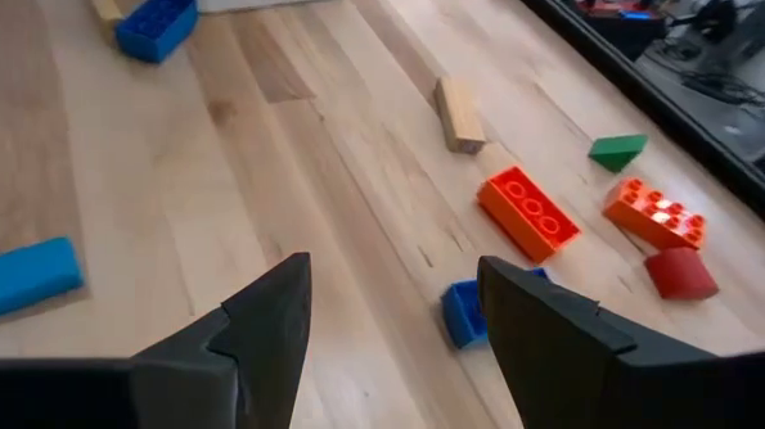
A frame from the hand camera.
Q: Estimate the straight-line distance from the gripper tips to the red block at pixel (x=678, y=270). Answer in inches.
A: Approximately 10.5 in
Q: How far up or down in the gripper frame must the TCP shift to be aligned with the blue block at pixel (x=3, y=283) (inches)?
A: Down 1.9 in
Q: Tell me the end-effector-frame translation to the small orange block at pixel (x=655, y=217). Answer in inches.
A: Right 8.0 in, down 2.4 in, forward 7.1 in
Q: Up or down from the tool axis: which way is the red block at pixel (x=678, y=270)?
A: Down
